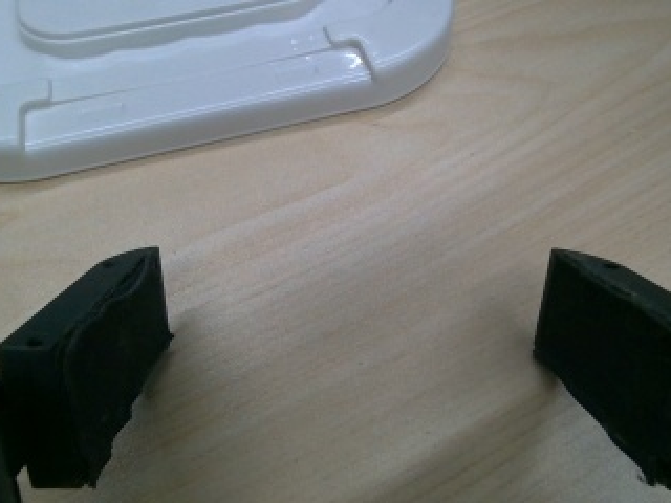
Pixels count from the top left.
distance from the surface at (x=544, y=135) to the surface at (x=510, y=120) is roughly 0.010 m
Behind the surface at (x=143, y=271), at a greater camera distance, sits the surface at (x=510, y=120), by 0.057 m.
The image puts the surface at (x=217, y=206) at a depth of 0.118 m.
From the surface at (x=282, y=187) to the surface at (x=212, y=267) it is 0.029 m.
The surface at (x=212, y=267) lies at roughly 0.110 m from the camera.
Relative to the camera, the surface at (x=282, y=187) sits at a depth of 0.122 m.
The scene depth at the surface at (x=544, y=135) is 0.134 m.
Along the camera's viewing axis, the surface at (x=560, y=158) is 0.130 m out.
